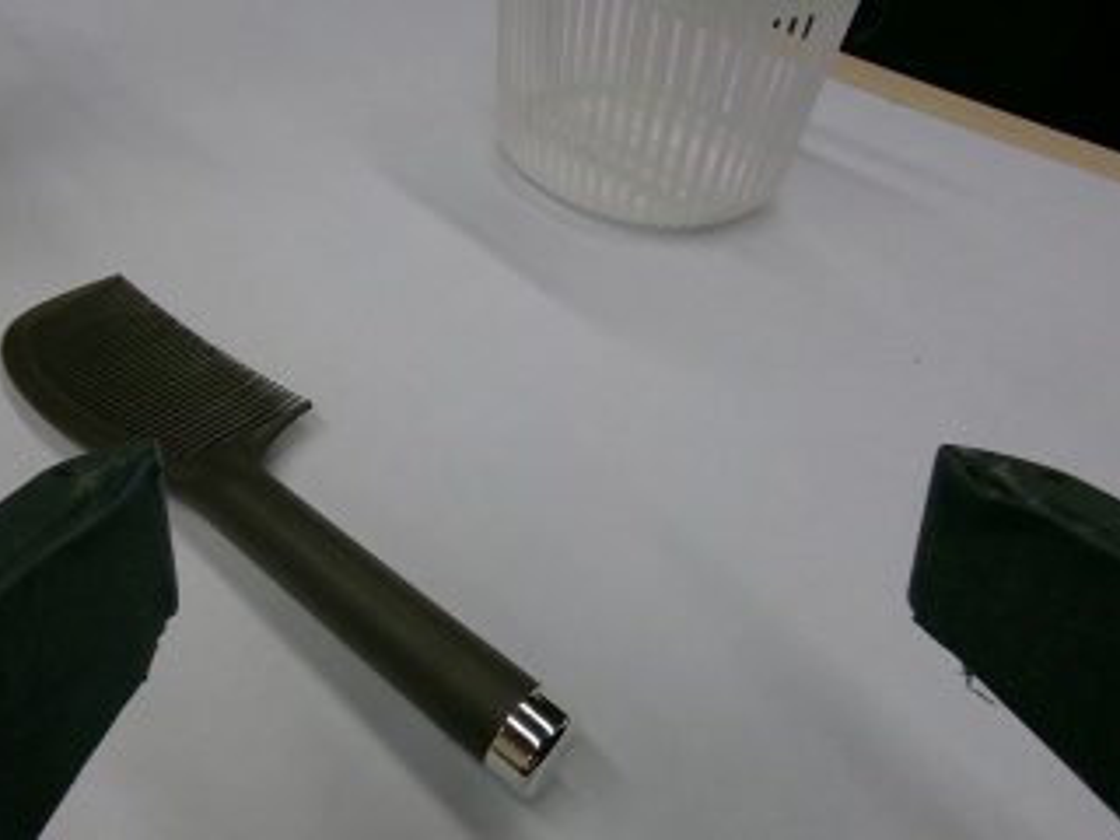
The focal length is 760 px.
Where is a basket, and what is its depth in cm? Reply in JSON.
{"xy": [659, 92], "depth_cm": 25.5}
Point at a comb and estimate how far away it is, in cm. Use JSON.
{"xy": [117, 372], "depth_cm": 22.5}
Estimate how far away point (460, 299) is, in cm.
26.4
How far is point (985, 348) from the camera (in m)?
0.25
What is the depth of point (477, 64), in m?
0.42
